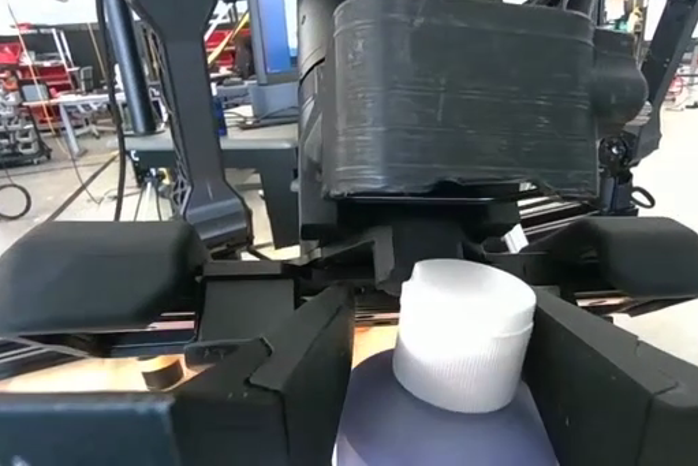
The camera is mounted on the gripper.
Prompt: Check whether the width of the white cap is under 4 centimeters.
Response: Yes.

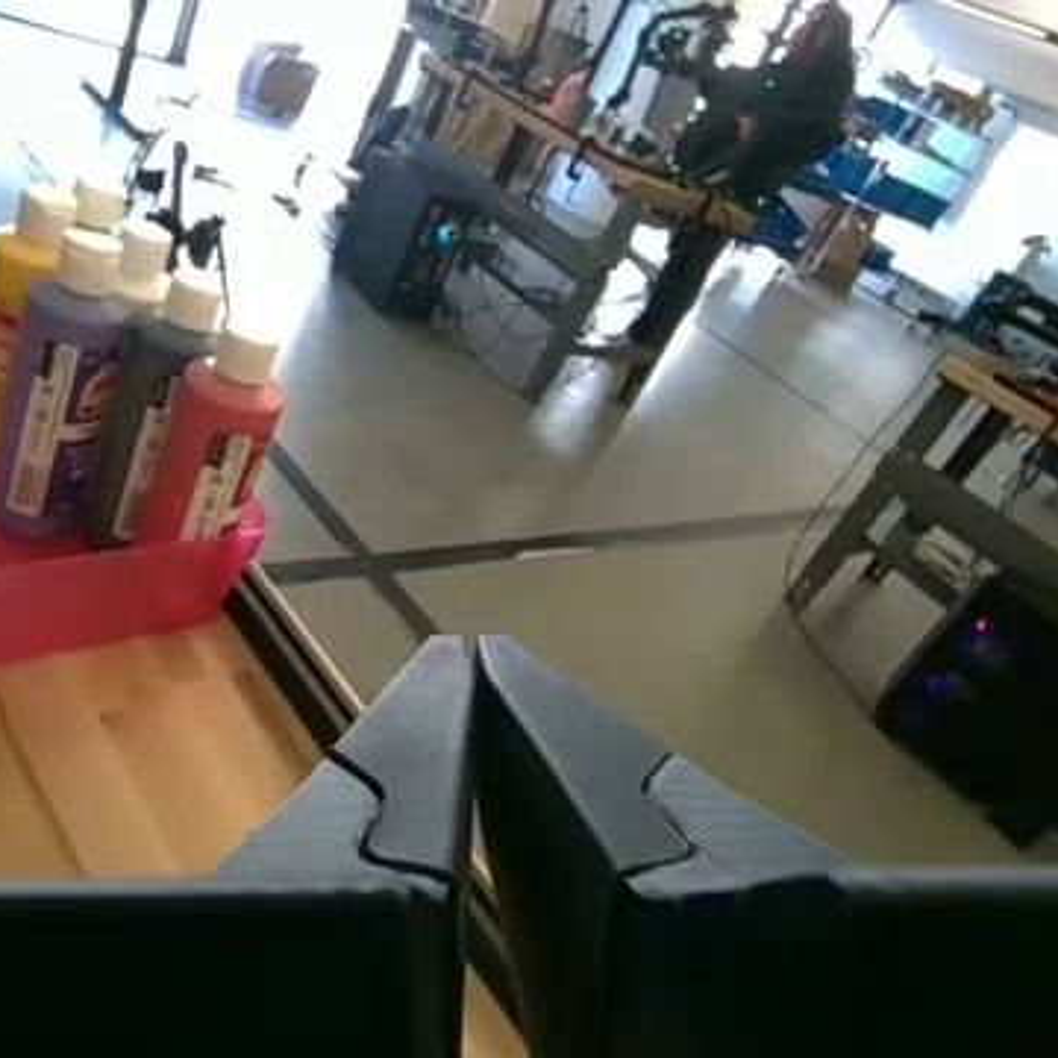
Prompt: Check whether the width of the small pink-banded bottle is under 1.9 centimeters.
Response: No.

